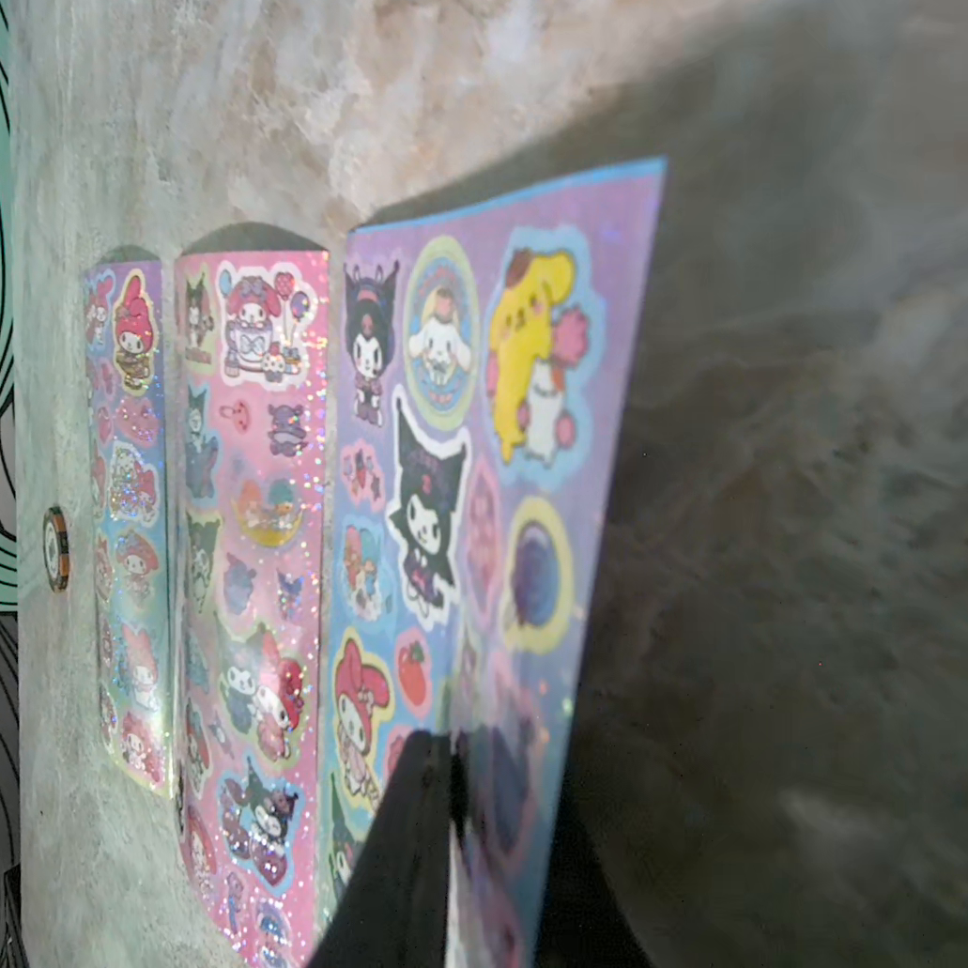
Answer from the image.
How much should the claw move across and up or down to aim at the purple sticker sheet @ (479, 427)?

Right by 2 millimeters and up by 46 millimeters.

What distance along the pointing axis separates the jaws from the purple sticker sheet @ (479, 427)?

13 millimeters.

